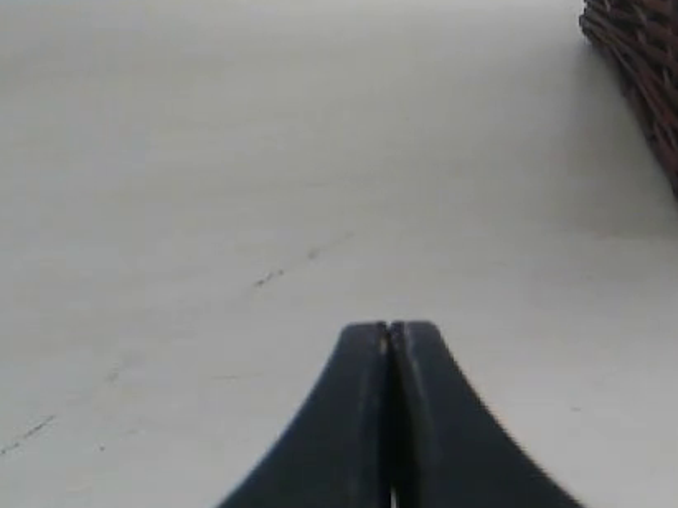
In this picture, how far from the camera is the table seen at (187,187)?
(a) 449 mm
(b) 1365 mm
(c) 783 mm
(a) 449 mm
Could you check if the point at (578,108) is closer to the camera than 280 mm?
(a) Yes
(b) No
(b) No
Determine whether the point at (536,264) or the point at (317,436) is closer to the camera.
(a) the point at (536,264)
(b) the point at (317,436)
(b) the point at (317,436)
